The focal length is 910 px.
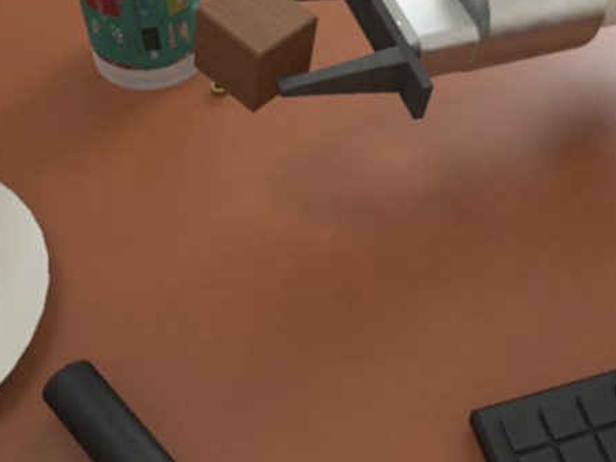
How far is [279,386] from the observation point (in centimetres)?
42.6

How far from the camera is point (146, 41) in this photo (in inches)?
20.55

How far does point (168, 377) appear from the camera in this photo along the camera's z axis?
43.0 cm

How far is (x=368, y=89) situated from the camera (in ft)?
1.41

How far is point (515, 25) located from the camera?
43.9cm

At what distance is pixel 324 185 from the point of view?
502 millimetres

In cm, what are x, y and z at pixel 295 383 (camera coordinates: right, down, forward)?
(-0.5, 7.0, 42.7)

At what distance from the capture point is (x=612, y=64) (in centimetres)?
56.1

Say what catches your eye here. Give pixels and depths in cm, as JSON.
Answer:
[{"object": "block", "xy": [253, 40], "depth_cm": 40.2}]

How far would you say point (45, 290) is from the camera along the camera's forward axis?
0.44 m
